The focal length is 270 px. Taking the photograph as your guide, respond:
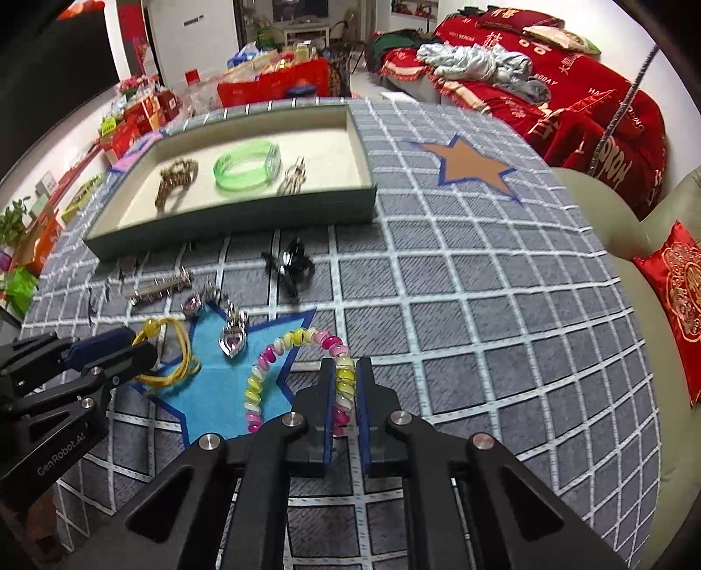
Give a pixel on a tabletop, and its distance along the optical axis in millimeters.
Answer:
(482,307), 171 millimeters

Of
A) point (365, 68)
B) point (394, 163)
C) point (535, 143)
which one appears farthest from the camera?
point (365, 68)

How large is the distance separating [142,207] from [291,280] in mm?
235

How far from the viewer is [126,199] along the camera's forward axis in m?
0.237

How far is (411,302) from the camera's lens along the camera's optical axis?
17.4cm

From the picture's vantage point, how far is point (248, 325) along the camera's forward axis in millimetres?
165

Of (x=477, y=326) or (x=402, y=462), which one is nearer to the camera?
(x=402, y=462)

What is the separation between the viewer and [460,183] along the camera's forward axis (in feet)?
0.810

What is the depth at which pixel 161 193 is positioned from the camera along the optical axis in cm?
22.5

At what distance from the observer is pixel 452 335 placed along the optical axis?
0.530ft

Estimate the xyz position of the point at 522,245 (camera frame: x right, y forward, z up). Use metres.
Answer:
(0.163, 0.204, 0.050)

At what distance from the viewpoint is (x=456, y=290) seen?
17.9 cm

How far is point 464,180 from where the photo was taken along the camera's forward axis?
250mm

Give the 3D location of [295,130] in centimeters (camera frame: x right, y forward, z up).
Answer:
(-6.4, 30.3, 22.4)

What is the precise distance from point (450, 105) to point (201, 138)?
4.389 ft

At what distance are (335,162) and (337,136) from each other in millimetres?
69

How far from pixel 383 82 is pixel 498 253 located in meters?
2.898

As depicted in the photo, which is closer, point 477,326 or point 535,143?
point 477,326

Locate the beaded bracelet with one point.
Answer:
[298,340]
